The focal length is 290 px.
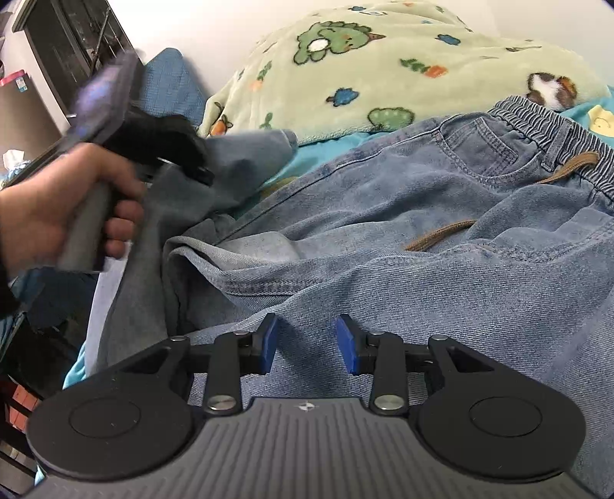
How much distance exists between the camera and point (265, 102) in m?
0.51

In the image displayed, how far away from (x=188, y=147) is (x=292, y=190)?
4.32 inches

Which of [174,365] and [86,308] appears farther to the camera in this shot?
[86,308]

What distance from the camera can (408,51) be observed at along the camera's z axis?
15.43 inches

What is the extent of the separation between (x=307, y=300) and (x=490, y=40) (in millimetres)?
651

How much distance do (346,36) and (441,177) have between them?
440 millimetres

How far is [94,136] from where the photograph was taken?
0.15m

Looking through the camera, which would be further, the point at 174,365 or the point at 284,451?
the point at 174,365

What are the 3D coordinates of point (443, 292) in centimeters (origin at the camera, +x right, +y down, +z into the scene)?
(6.2, 1.9, 11.9)

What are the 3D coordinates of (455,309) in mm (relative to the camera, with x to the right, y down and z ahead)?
(68, 27, 118)

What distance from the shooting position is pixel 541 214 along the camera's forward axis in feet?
0.49

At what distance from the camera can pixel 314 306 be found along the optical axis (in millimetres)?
130

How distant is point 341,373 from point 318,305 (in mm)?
34

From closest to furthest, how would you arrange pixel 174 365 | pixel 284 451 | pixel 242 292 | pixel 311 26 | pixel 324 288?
pixel 284 451, pixel 174 365, pixel 324 288, pixel 242 292, pixel 311 26

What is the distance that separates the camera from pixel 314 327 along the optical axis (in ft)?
0.42

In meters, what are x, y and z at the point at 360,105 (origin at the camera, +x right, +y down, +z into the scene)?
(0.081, -0.227, 0.402)

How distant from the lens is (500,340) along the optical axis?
0.10 m

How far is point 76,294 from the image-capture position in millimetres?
930

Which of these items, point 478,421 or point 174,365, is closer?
point 478,421

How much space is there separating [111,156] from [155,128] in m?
0.04

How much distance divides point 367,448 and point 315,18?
79.0 cm

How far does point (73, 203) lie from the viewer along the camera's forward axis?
0.14 metres

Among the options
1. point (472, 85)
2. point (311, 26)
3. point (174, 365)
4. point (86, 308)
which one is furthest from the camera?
point (86, 308)
